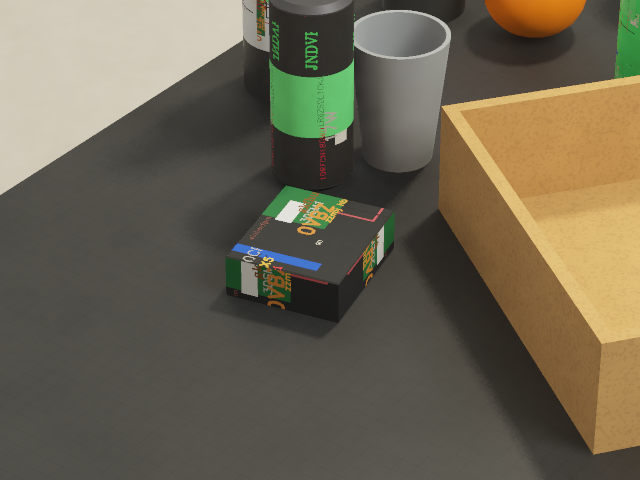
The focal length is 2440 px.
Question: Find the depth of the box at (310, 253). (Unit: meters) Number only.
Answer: 1.45

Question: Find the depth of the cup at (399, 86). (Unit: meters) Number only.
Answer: 1.54

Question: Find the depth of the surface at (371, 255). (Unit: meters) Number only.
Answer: 1.47

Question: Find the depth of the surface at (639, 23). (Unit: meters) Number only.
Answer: 1.55

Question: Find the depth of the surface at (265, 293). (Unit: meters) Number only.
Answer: 1.45

